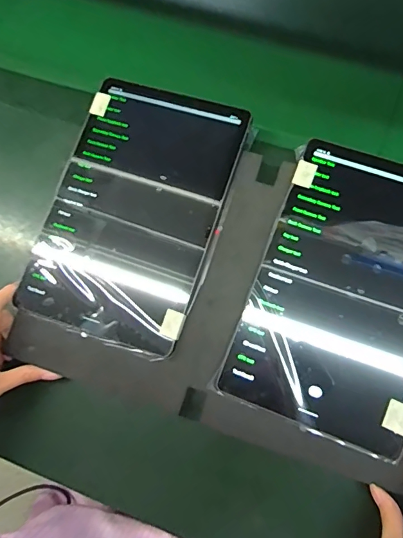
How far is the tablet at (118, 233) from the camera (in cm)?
43.0
